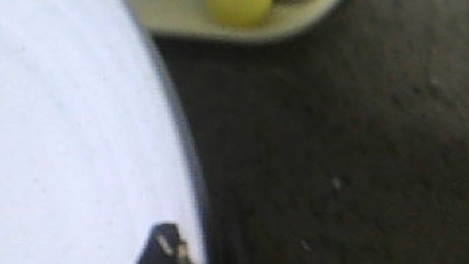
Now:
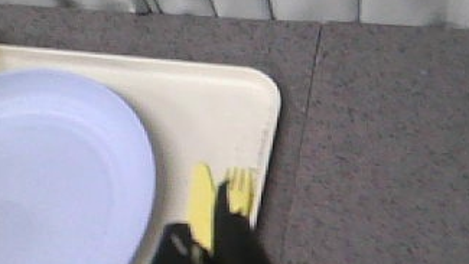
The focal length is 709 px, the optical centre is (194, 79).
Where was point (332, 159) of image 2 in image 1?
out of view
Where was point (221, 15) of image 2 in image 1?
out of view
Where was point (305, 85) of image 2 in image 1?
out of view
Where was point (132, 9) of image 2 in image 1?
out of view
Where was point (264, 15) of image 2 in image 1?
out of view
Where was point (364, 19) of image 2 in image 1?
out of view
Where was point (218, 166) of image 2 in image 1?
out of view
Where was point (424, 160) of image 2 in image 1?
out of view
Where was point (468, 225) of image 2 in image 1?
out of view
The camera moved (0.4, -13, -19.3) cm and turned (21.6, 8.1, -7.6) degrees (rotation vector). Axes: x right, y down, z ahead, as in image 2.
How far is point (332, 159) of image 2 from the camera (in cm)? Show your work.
Match in image 1: out of view, so can't triangulate
Estimated depth ≈ 50.1 cm
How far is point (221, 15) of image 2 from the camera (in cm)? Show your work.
Match in image 1: out of view, so can't triangulate
Estimated depth ≈ 59.7 cm
